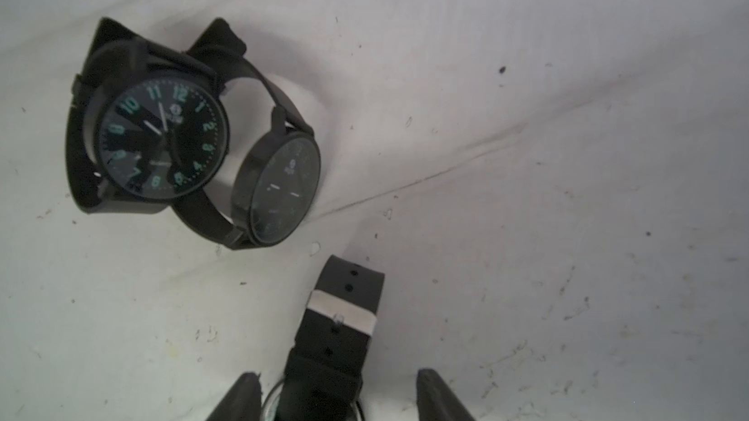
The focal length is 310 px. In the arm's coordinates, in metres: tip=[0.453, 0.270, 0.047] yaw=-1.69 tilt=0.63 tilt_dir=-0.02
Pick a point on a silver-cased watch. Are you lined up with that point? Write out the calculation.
Silver-cased watch: pixel (330, 334)
Going straight down, the gripper lands at: (336, 387)
Offset right in the picture ≈ -0.001 m
Offset up in the picture ≈ 0.016 m
Picture right, in the arm's axes = (cos(yaw), sin(yaw)) = (cos(-1.69), sin(-1.69)) = (-0.119, -0.993)
Picture up, in the arm's axes = (-sin(yaw), cos(yaw)) = (0.993, -0.119)
Move = offset right × picture right + offset up × picture up = -0.001 × (-0.119, -0.993) + 0.016 × (0.993, -0.119) = (0.016, -0.001) m
Goal = tip + move = (0.453, 0.270) + (0.016, -0.001) = (0.469, 0.269) m
Distance to move = √(0.016² + (-0.001)²) = 0.016 m
Lined up (within 0.02 m)? 0.016 < 0.02, so yes
